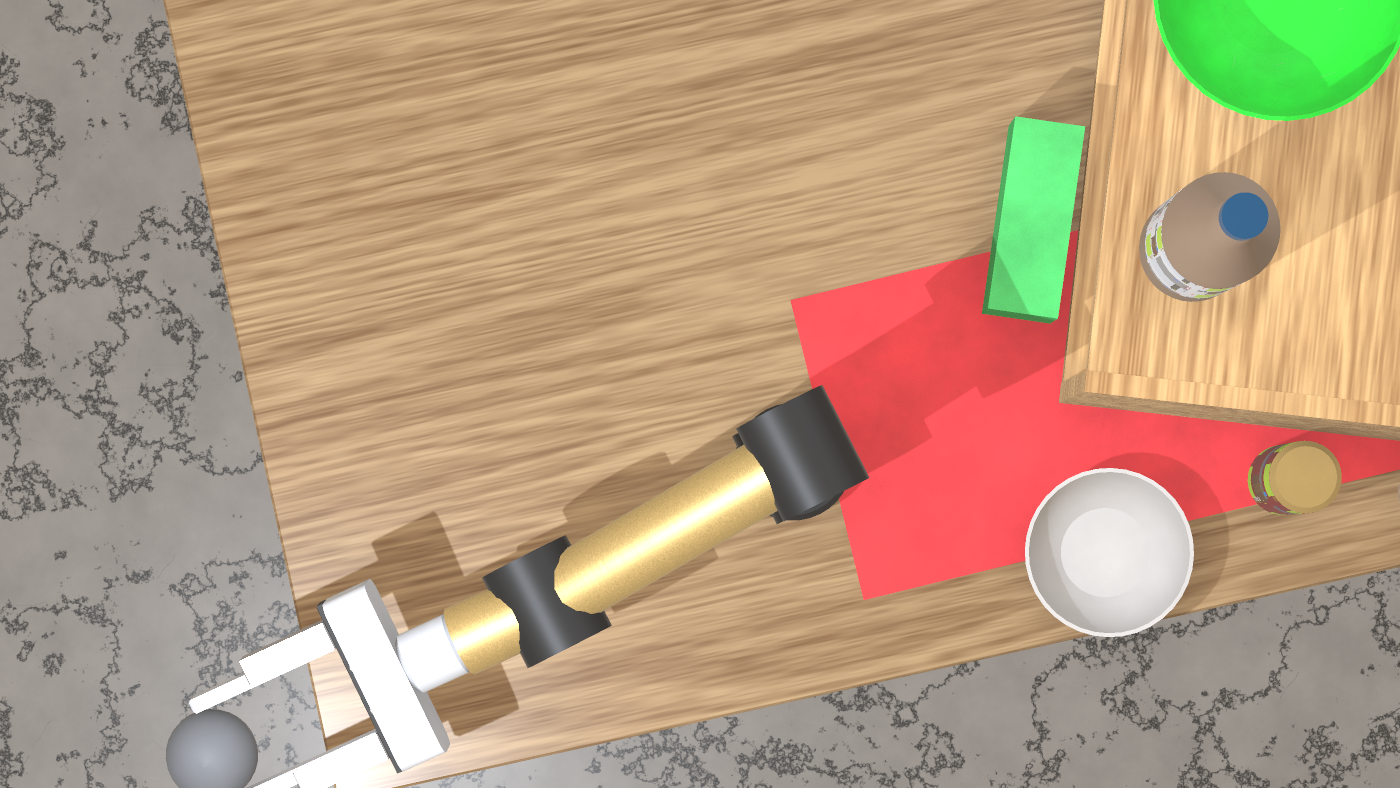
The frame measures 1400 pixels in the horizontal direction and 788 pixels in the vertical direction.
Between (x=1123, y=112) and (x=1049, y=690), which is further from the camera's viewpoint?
(x=1049, y=690)

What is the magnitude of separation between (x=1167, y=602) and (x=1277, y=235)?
0.459 meters

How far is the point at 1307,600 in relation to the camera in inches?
166.60

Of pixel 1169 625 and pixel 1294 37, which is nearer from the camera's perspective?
pixel 1294 37

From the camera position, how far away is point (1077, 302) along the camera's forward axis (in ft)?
10.861

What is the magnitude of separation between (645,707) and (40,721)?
109.3cm

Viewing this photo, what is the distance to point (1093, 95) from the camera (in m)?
3.326

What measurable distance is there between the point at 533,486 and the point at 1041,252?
0.425m

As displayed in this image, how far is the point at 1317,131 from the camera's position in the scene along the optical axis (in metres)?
3.107

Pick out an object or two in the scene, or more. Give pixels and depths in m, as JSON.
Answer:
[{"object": "block", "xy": [1033, 220], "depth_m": 3.257}, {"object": "can", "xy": [1294, 478], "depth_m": 3.187}]

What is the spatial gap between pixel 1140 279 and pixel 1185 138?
10.5cm

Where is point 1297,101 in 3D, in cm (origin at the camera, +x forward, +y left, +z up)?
(307.6, -42.1, 20.6)

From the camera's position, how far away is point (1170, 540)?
330.2 cm

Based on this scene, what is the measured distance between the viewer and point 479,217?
3330mm

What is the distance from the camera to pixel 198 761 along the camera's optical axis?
10.293 ft

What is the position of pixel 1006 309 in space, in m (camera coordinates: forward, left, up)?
(3.254, -0.228, 0.063)

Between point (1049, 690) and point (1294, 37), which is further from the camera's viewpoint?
point (1049, 690)

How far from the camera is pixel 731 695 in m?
3.317
